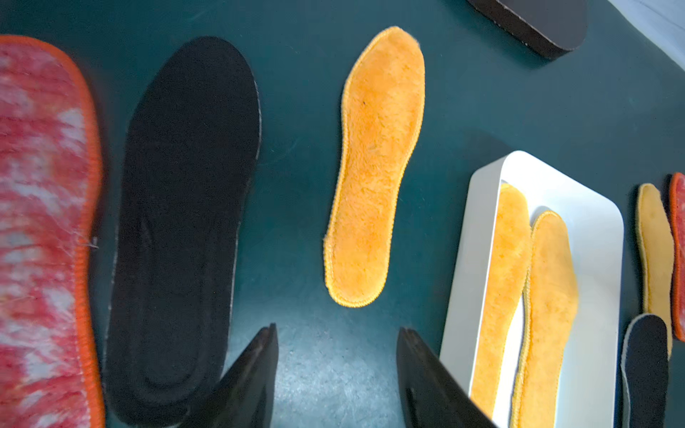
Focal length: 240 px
If this photo were printed on thin paper and viewed through the back against a light, would the orange-yellow insole located at (384, 92) appear to the right or left of the black insole located at (193, 137)?
left

If a tape measure were stretched from the black insole located at (193, 137) to the orange-yellow insole located at (384, 92), which way would it unroll in the image, right or left?
right

